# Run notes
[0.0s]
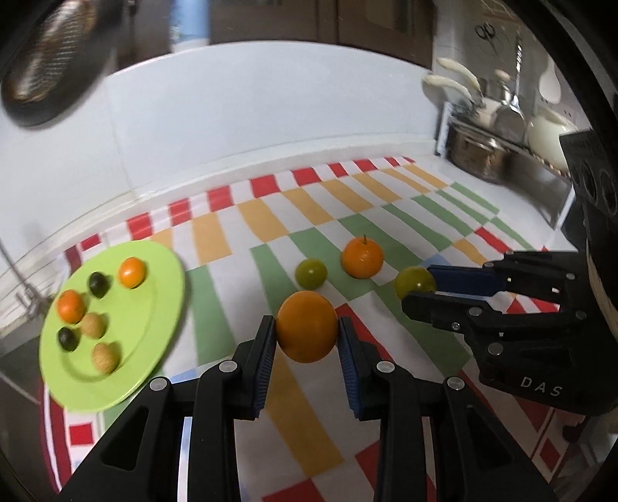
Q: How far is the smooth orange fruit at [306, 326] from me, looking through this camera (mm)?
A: 110
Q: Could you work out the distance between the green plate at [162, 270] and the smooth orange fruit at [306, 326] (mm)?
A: 189
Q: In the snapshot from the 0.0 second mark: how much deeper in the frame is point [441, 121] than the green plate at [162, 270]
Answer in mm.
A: 297
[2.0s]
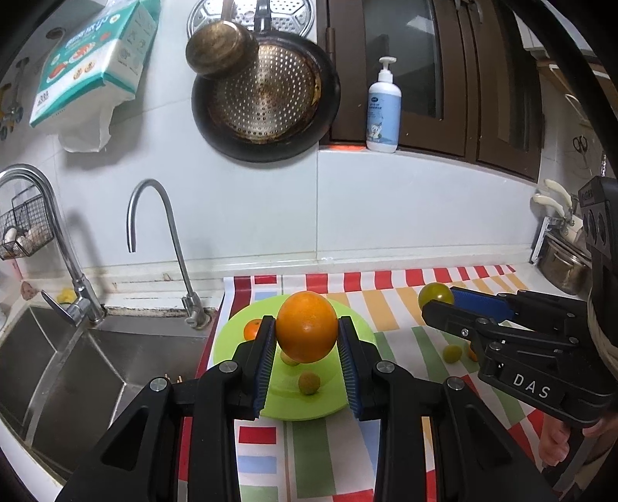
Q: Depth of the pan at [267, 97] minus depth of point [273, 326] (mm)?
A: 156
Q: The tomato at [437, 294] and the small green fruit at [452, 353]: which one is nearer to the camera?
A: tomato
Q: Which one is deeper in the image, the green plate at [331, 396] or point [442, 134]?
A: point [442, 134]
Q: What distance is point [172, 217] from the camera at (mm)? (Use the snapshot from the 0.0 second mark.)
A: 311
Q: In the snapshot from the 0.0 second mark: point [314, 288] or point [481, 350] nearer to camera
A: point [481, 350]
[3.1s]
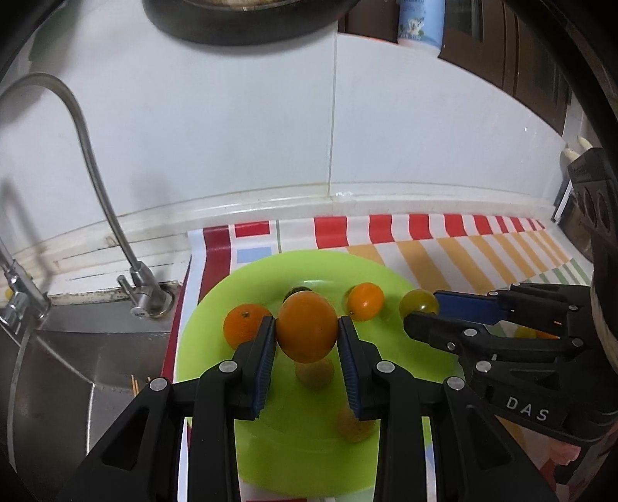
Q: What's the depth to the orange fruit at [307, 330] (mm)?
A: 106
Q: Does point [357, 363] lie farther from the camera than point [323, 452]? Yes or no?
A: no
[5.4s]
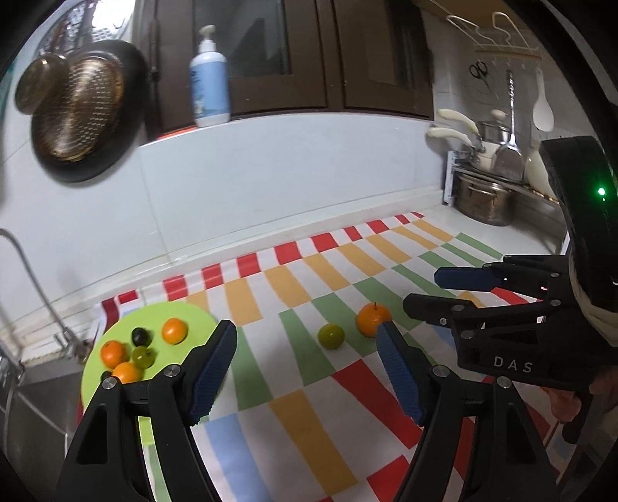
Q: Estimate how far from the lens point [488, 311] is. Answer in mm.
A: 93
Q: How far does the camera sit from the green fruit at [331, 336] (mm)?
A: 247
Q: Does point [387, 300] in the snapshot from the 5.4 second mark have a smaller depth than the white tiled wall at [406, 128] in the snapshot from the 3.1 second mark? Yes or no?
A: no
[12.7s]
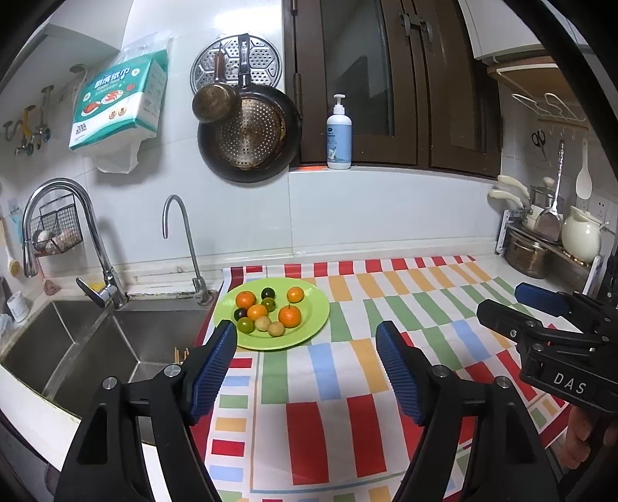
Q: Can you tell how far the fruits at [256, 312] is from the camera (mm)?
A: 414
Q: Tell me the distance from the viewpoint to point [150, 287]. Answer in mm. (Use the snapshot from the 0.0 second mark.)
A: 213
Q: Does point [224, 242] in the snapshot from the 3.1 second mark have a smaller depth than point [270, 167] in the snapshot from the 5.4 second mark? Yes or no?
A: yes
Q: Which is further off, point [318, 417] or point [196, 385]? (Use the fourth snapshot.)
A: point [318, 417]
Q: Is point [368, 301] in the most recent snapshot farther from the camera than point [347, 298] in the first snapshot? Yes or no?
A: yes
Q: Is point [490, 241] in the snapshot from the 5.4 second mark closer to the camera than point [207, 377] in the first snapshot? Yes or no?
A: no
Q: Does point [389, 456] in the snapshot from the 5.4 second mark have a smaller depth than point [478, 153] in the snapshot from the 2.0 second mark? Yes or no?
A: yes
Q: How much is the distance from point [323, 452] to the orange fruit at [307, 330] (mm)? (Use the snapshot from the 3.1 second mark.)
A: 96
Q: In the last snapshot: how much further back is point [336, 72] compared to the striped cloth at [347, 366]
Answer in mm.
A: 147
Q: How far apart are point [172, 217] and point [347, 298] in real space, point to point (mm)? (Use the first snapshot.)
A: 277
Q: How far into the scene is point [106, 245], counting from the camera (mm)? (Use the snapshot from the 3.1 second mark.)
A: 248
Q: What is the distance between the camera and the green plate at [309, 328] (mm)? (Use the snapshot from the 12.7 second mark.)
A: 393
